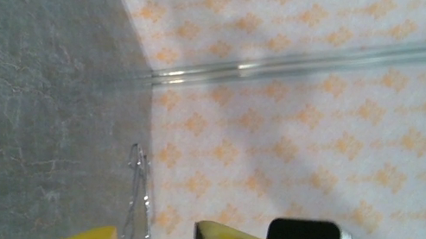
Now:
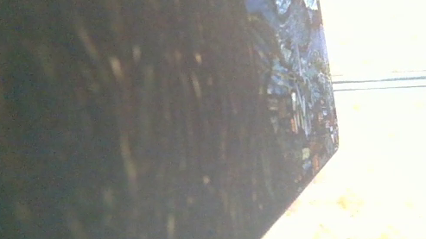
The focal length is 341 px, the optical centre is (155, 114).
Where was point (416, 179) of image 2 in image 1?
[388, 155]
